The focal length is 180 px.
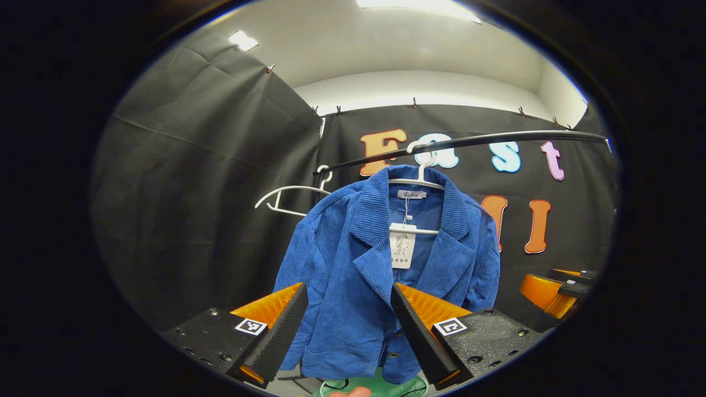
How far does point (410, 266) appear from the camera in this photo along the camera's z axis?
11.48 inches

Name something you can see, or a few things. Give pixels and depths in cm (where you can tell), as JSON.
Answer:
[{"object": "blue jacket", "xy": [380, 275], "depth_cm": 25.3}, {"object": "black rail", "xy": [496, 138], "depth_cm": 20.6}, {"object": "paper tag", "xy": [402, 245], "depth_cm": 29.4}, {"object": "white hanger", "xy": [417, 182]}]

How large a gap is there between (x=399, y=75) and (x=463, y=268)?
2384mm

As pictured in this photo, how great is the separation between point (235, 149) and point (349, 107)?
3.122ft

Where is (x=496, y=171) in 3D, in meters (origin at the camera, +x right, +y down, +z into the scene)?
(0.720, -0.169, 0.654)

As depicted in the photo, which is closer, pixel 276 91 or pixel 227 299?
pixel 227 299

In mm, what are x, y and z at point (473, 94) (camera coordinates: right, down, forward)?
(1268, -1274, 1182)

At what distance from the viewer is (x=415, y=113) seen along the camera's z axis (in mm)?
933

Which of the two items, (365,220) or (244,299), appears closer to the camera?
(365,220)

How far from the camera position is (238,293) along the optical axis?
559 mm

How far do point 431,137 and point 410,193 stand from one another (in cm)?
74.5

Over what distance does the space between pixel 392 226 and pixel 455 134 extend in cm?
84.5

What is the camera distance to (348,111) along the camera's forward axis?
115.5cm

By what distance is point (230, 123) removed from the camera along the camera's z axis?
54.9cm

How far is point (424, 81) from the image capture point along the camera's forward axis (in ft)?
4.825

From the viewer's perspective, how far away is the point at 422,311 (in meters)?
0.090

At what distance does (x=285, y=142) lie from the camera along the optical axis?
0.906 metres

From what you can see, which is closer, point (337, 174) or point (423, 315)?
point (423, 315)
